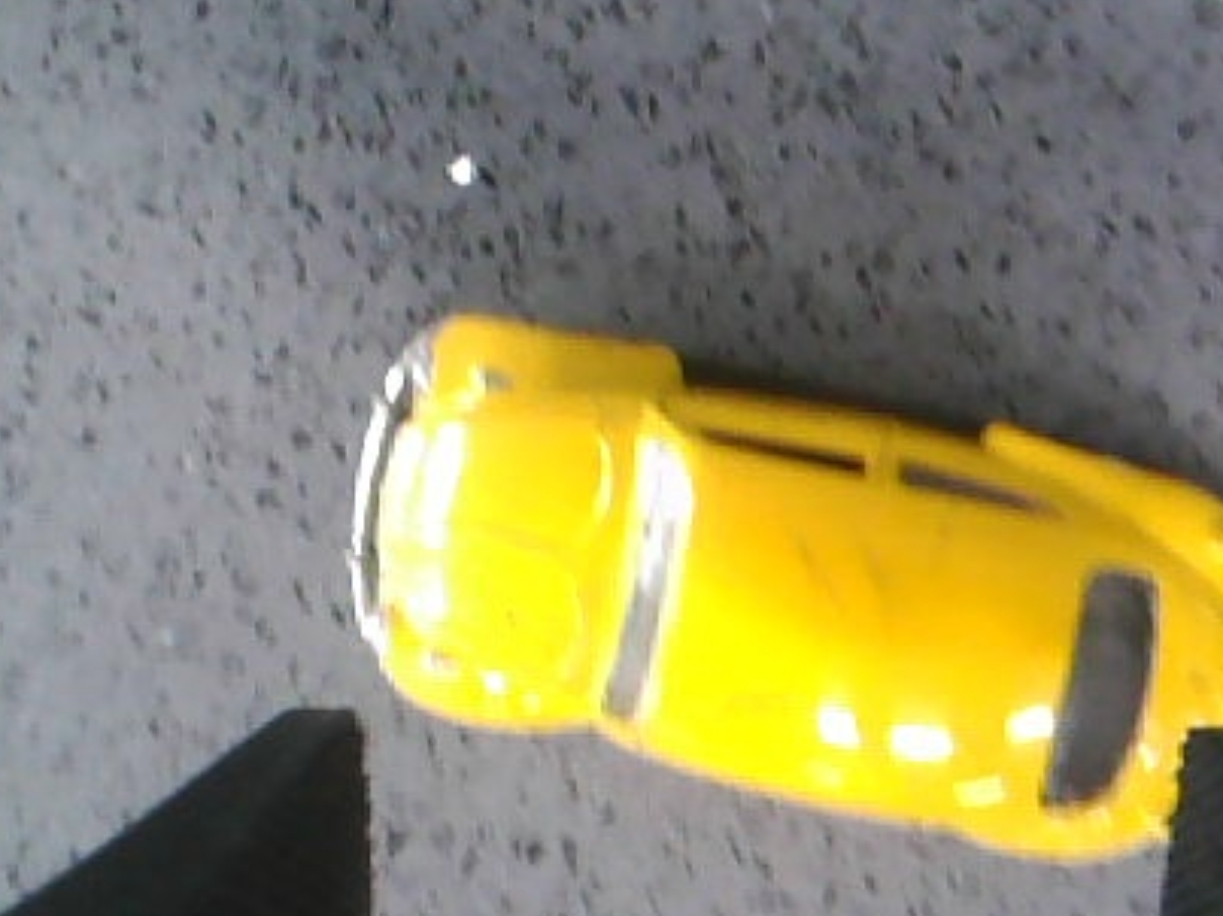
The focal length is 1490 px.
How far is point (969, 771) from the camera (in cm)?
15.6
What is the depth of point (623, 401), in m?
0.171
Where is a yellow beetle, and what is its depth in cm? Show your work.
Location: (839, 608)
Endpoints: (772, 789), (860, 414)
Size in pixels = √((860 − 772)² + (789 − 414)²) = 385 px
Actual size ≈ 4.2 cm
Depth = focal length × actual size ÷ size in pixels = 1490 × 4.2 ÷ 385 = 16.3 cm
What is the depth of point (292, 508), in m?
0.200
